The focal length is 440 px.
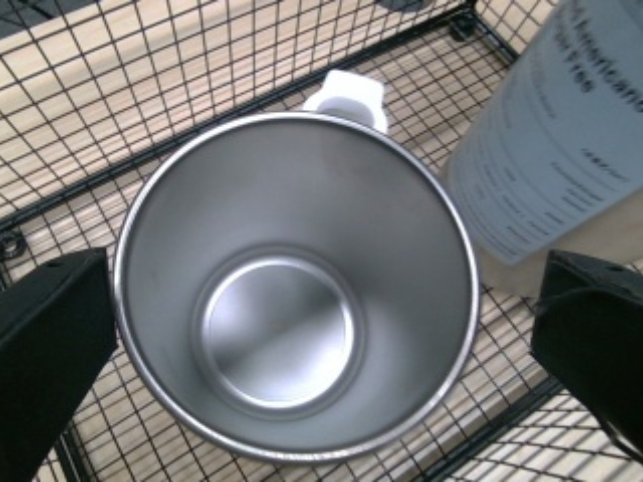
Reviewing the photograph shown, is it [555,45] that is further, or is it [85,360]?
[555,45]

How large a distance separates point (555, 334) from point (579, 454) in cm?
16.2

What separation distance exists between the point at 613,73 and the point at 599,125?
0.014m

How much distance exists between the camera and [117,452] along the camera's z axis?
0.589 feet

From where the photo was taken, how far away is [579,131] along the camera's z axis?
13.0 centimetres

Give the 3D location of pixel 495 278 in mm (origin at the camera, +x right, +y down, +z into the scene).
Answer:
(79, 17, 207)

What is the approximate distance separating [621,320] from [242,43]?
0.842 feet

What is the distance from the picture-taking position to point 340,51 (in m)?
0.270

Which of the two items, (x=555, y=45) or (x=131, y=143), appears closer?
(x=555, y=45)

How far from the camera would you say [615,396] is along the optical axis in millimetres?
75

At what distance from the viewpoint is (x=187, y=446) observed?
0.184 metres

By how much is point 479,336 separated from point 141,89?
22.8cm

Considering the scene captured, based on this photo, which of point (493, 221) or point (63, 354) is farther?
point (493, 221)

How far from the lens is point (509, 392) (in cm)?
21.0

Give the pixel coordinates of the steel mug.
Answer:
(294,302)

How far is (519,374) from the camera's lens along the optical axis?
8.40 inches

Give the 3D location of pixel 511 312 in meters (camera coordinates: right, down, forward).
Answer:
(0.093, 0.035, 0.225)

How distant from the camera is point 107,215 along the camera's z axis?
0.215 meters
